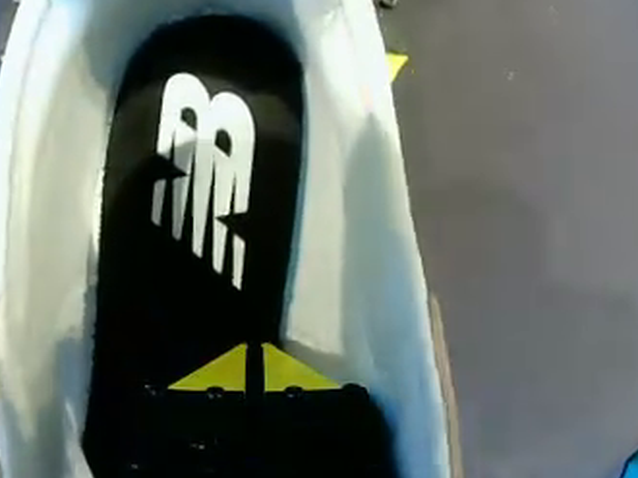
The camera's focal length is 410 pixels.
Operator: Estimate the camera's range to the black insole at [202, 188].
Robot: The black insole at [202, 188] sits about 10.9 cm away.
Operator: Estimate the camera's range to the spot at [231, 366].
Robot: The spot at [231, 366] sits about 10.0 cm away.
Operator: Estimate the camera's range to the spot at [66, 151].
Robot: The spot at [66, 151] sits about 7.9 cm away.
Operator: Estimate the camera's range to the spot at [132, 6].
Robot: The spot at [132, 6] sits about 7.2 cm away.
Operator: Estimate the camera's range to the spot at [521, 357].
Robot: The spot at [521, 357] sits about 18.4 cm away.
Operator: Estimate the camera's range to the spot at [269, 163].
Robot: The spot at [269, 163] sits about 11.2 cm away.
